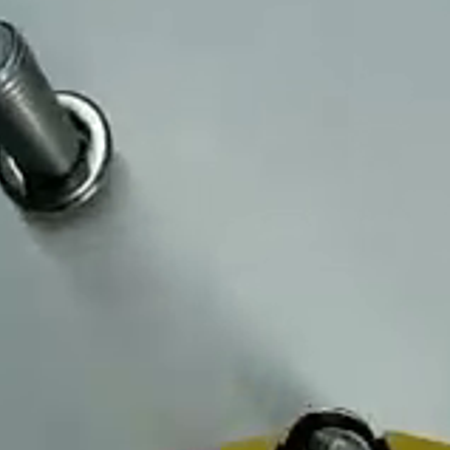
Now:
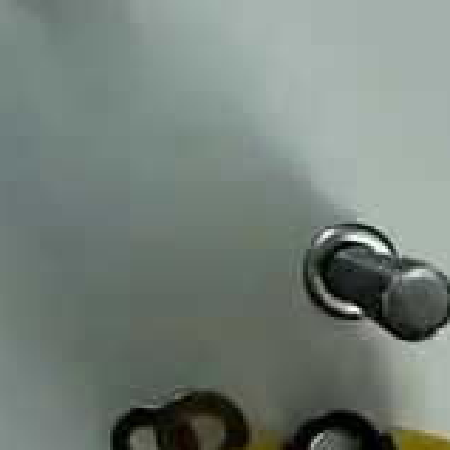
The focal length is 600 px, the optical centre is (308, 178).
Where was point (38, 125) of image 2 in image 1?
[63, 342]
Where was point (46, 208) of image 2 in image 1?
[75, 405]
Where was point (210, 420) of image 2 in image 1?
out of view
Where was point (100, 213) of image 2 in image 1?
[117, 408]
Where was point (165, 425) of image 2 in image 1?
out of view
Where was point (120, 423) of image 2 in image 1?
out of view
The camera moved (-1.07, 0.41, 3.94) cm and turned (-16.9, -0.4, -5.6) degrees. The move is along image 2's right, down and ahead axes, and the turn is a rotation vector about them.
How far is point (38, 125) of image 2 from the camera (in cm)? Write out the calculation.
Same point in image 1: (63, 342)
Lens distortion: too large to triangulate
Depth: about 12.1 cm
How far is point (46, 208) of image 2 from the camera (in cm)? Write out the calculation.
Same point in image 1: (75, 405)
Lens distortion: too large to triangulate
Depth: about 12.0 cm
